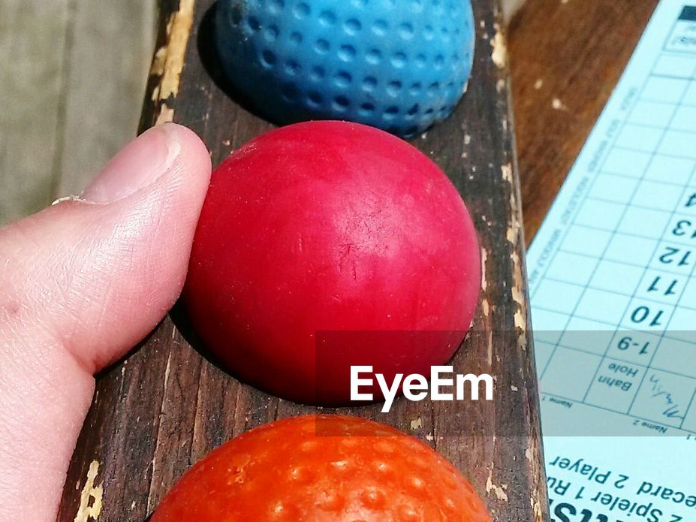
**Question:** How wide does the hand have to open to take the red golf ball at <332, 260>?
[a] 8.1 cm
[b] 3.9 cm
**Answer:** b

